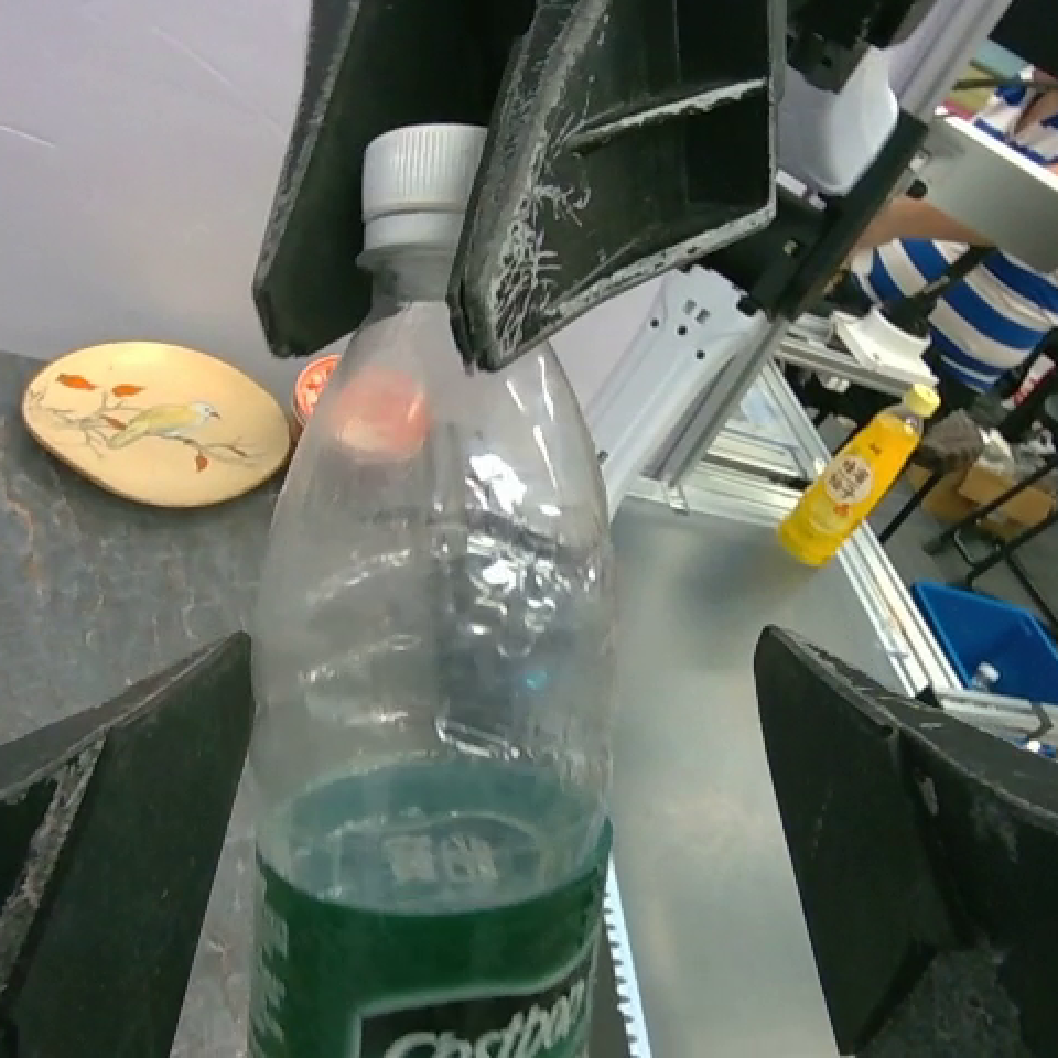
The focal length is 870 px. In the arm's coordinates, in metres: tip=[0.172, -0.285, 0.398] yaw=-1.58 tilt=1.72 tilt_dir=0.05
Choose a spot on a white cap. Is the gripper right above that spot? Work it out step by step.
White cap: at (419, 166)
Going straight down, the gripper lands at: (503, 639)
Error right in the image ≈ -0.035 m
Error up in the image ≈ 0.035 m
Image right, in the arm's axes = (cos(yaw), sin(yaw)) = (cos(-1.58), sin(-1.58)) = (-0.009, -1.000)
Image up, in the arm's axes = (-sin(yaw), cos(yaw)) = (1.000, -0.009)
Move = error right × image right + error up × image up = -0.035 × (-0.009, -1.000) + 0.035 × (1.000, -0.009) = (0.035, 0.035) m
New position = tip + move = (0.172, -0.285) + (0.035, 0.035) = (0.207, -0.250) m
Length of the move = √(0.035² + 0.035²) = 0.049 m
Lined up (within 0.02 m)? 0.049 ≥ 0.02, so no
